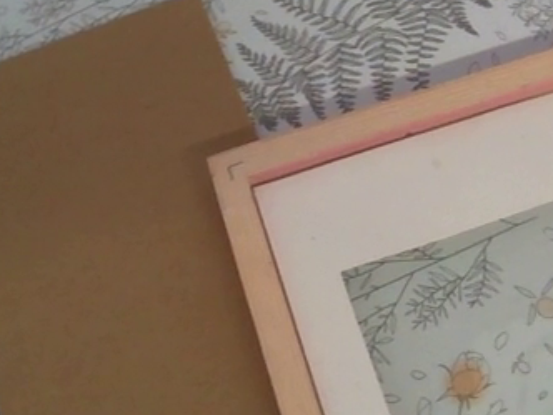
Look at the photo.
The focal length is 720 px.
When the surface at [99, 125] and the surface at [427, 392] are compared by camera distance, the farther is the surface at [99, 125].
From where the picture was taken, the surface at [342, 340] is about 31.9 centimetres away.
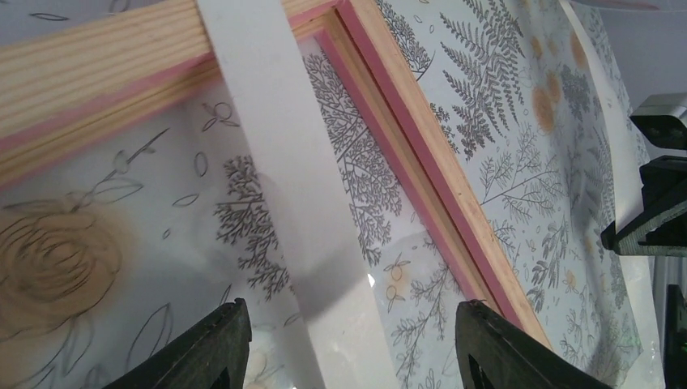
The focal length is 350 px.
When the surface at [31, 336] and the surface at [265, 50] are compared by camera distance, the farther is the surface at [265, 50].
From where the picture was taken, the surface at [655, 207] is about 27.1 centimetres away.
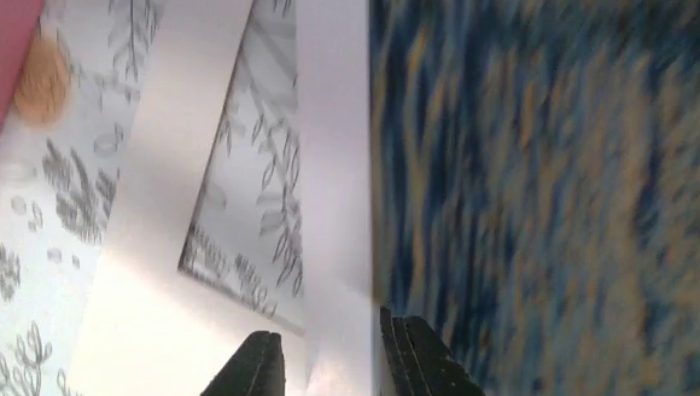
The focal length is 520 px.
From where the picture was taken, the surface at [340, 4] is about 11.6 centimetres away.
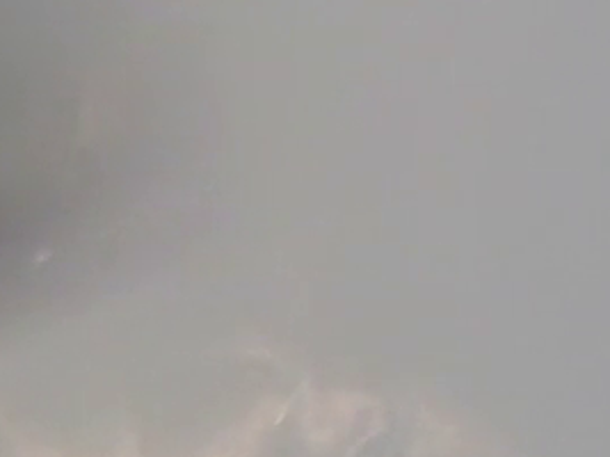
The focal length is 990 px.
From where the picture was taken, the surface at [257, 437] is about 19.6 centimetres away.
